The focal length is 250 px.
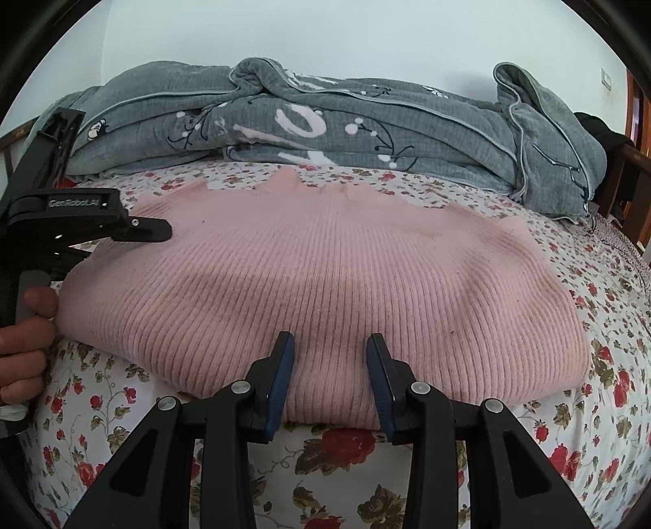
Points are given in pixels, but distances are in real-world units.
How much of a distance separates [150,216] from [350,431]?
0.24 metres

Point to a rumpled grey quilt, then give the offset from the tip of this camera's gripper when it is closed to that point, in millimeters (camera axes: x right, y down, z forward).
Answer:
(326, 126), offset (-9, -306, 263)

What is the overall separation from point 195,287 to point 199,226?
0.260 ft

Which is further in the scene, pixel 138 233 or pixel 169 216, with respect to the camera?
pixel 169 216

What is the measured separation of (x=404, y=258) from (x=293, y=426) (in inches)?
4.65

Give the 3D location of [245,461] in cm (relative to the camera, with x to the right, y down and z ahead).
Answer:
(-2.2, 4.9, 5.0)

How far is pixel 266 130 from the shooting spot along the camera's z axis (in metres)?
0.39

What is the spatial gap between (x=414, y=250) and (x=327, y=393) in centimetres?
11.4

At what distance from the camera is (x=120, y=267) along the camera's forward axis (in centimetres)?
12.9

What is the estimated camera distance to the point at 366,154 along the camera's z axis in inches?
16.34

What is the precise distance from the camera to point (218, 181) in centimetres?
35.6

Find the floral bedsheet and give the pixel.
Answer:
(610, 366)

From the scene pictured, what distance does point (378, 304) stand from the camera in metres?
0.13

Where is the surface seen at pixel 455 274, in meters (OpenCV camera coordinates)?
(0.076, -0.002, 0.140)

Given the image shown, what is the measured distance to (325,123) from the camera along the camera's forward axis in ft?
1.28

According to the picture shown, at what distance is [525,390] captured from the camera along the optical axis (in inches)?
3.33

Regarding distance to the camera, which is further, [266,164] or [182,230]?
[266,164]

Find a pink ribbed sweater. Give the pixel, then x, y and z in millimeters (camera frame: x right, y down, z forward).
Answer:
[326, 285], at (-2, 4, 133)

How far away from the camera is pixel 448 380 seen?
3.71 inches

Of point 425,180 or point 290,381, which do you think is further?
point 425,180
